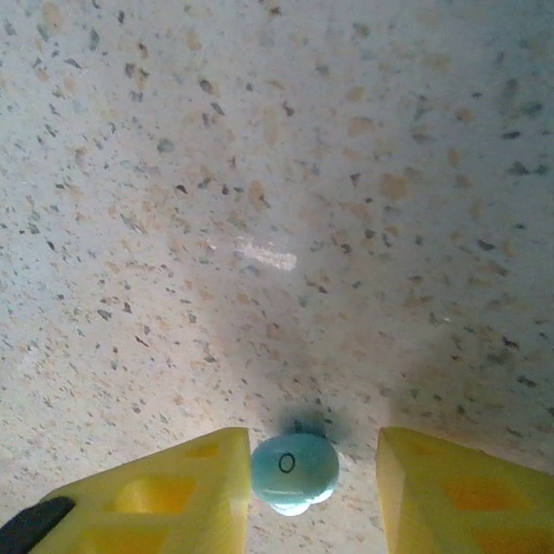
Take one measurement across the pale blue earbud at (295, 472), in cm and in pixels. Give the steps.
Actual span ~ 1.8 cm
Edges: (294, 434), (297, 514)
Span in pixels = sqrt((297 - 294)**2 + (514 - 434)**2) = 80 px
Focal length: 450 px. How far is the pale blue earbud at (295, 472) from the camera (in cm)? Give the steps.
Distance = focal length * actual span / span in pixels = 450 * 1.8 / 80 = 10.1 cm
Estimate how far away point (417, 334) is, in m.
0.080
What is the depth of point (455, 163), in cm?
6.3
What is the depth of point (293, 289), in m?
0.086
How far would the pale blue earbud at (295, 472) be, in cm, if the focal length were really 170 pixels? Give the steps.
Distance = focal length * actual span / span in pixels = 170 * 1.8 / 80 = 3.8 cm
